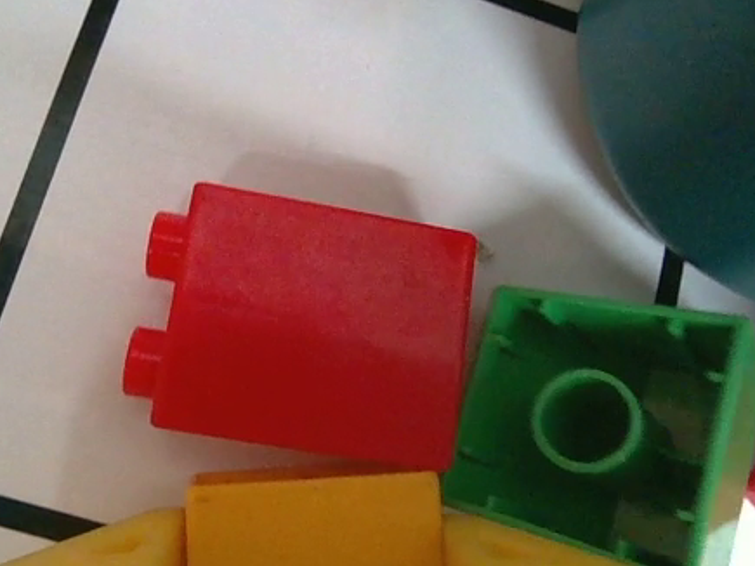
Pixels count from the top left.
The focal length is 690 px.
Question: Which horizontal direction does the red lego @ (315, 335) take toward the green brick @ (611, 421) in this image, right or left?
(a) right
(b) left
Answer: a

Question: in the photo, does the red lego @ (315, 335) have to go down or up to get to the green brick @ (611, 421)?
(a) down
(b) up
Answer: a

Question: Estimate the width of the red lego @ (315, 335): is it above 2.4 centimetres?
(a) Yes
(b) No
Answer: a

